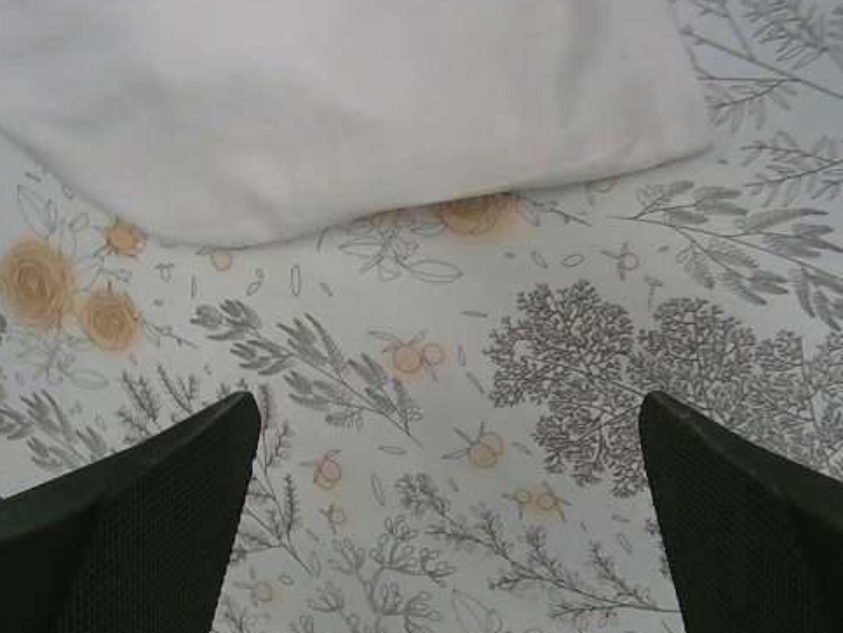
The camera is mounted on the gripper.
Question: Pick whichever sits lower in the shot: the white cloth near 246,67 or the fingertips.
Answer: the fingertips

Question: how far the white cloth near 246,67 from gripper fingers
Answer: 15.3 centimeters

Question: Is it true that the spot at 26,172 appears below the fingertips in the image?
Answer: no

